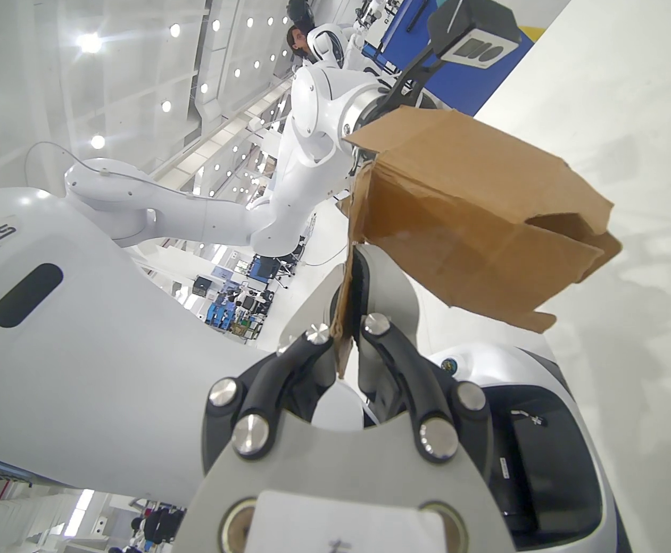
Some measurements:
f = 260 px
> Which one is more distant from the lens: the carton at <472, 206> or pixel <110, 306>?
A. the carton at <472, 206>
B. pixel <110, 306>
B
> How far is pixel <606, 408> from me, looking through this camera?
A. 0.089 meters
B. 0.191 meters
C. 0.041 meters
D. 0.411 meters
B
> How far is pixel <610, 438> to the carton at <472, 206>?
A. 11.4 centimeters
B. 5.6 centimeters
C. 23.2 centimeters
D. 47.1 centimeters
C
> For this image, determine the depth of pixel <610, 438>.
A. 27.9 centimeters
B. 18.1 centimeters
B
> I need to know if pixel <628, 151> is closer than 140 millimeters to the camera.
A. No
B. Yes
A
